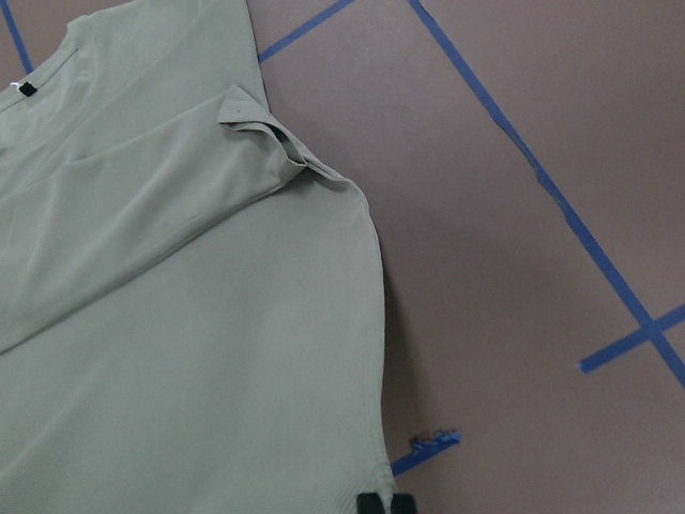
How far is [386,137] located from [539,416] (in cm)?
26.5

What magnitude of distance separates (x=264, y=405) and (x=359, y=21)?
0.371 m

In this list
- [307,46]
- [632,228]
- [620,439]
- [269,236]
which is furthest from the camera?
[307,46]

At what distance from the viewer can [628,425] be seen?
0.360 meters

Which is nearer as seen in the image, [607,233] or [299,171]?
[607,233]

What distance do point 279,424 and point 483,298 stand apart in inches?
7.83

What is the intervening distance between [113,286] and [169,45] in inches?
10.35

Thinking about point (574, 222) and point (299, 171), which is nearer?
point (574, 222)

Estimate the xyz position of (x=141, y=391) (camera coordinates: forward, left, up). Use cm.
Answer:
(45.7, 18.7, -12.6)

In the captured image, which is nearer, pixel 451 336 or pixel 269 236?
pixel 451 336

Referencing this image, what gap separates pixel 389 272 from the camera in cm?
42.5

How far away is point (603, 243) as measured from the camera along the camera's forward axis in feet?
1.278

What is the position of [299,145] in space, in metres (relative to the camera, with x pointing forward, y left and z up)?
(0.469, 0.042, 0.105)

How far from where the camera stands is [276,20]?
19.95 inches

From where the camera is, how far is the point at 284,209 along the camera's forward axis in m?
0.459

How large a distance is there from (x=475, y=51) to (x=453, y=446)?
340 mm

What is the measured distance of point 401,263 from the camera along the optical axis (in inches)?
16.69

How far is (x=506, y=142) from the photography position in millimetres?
424

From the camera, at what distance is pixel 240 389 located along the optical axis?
43.5 centimetres

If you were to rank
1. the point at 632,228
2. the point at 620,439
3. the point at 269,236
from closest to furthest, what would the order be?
the point at 620,439
the point at 632,228
the point at 269,236

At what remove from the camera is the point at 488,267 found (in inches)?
16.01

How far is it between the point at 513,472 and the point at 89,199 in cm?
46.9

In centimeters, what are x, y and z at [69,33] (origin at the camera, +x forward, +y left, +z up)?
(57.3, 31.9, 25.8)
